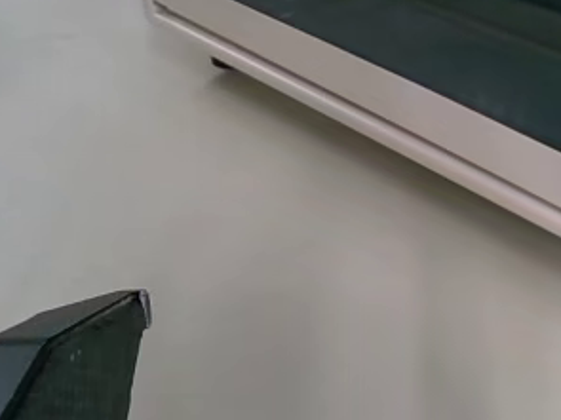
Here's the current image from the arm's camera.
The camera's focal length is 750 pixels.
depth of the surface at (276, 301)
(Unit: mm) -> 250 millimeters
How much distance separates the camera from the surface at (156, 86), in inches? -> 15.2 inches
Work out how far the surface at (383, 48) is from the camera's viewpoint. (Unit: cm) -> 28.0 centimeters
